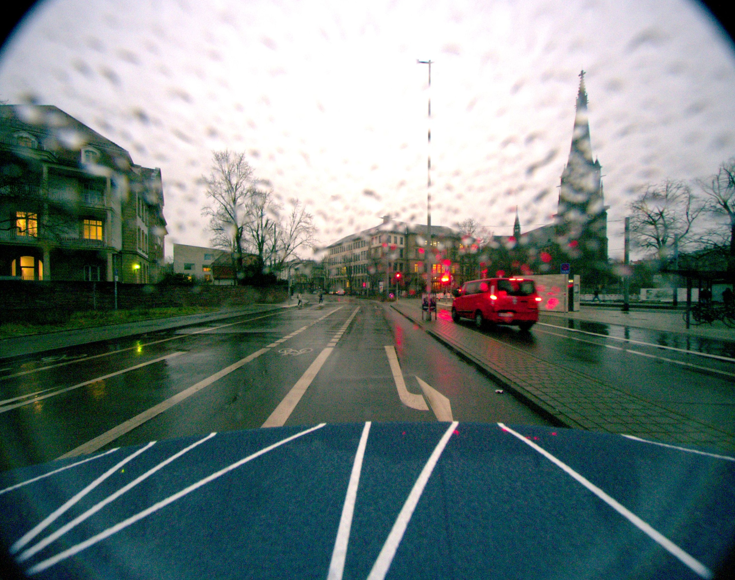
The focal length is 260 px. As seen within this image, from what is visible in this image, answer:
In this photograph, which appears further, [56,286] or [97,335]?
[56,286]

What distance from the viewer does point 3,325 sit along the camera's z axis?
450 inches

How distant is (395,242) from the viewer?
79.8m

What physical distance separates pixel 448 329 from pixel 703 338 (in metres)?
8.69

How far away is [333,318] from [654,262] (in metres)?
55.9

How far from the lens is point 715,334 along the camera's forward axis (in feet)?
33.7

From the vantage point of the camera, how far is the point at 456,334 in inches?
350

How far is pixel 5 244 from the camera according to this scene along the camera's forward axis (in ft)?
79.2

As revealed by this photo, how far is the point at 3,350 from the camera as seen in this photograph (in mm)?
7460

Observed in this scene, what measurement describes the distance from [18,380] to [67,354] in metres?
2.80

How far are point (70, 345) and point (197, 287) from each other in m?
19.5

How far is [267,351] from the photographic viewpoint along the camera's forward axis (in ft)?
24.5

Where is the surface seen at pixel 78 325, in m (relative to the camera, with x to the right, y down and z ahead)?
(-13.29, 1.48, 11.83)

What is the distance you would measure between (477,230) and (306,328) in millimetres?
67883

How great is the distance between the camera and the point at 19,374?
5.83m

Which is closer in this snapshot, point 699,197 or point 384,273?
point 699,197

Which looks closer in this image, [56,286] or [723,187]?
[56,286]

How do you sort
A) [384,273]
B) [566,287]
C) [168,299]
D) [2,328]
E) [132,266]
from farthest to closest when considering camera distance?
1. [384,273]
2. [132,266]
3. [168,299]
4. [566,287]
5. [2,328]

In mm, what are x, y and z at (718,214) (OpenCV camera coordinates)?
(54650, -12276, 40316)

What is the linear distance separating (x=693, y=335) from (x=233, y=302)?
34.1 m

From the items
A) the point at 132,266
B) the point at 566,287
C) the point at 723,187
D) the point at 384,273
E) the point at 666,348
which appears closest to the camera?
the point at 666,348

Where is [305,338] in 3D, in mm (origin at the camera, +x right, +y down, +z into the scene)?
(-2332, 1693, 9545)

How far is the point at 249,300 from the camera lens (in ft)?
104
